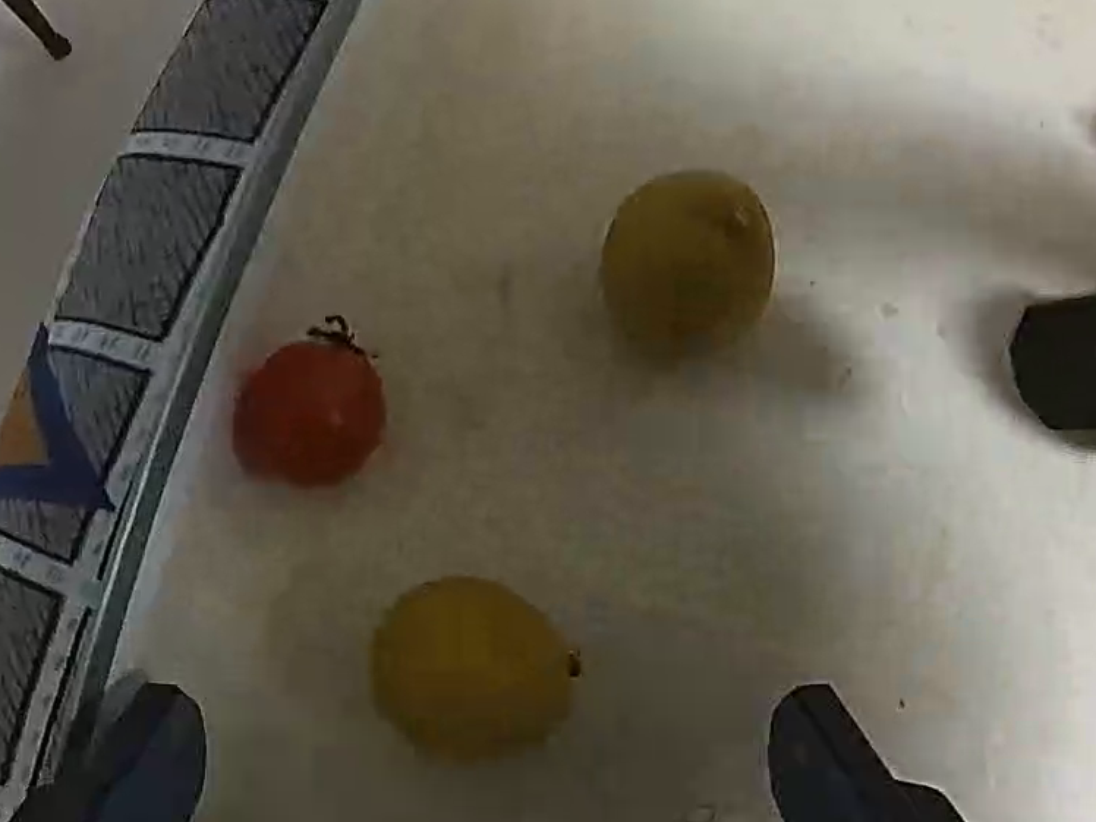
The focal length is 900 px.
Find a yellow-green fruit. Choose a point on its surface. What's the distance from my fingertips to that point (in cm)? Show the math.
Where the fingertips would meet: at (482, 687), depth ≈ 13.1 cm
Yellow-green fruit: at (472, 674), depth ≈ 11.3 cm
Forward = object depth - fingertip depth = 11.3 - 13.1 = -1.8 cm
Right of the fingertips ≈ -0.1 cm
Down from the fingertips ≈ -0.6 cm
Straight-line distance = sqrt(forward^2 + right^2 + down^2) = sqrt((-1.8)^2 + (-0.1)^2 + (-0.6)^2) = 1.9 cm
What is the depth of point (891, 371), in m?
0.139
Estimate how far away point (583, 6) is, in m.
0.161
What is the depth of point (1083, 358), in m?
0.119
